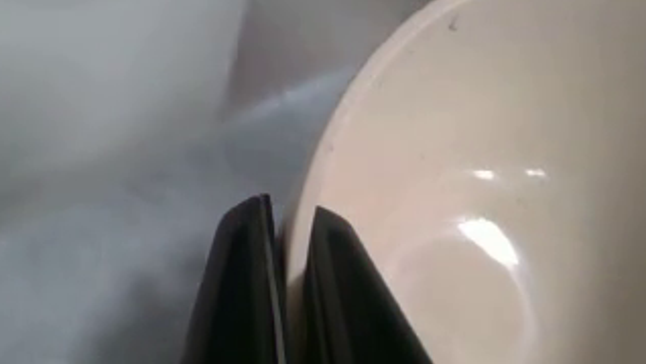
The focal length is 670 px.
The bowl seen at (x=604, y=287) has a depth from the camera of 18 cm.
The spot at pixel (x=161, y=184) has a depth from the camera of 73 cm.
Between the spot at pixel (x=626, y=159) and the spot at pixel (x=149, y=206), the nearer to the camera turns out to be the spot at pixel (x=626, y=159).
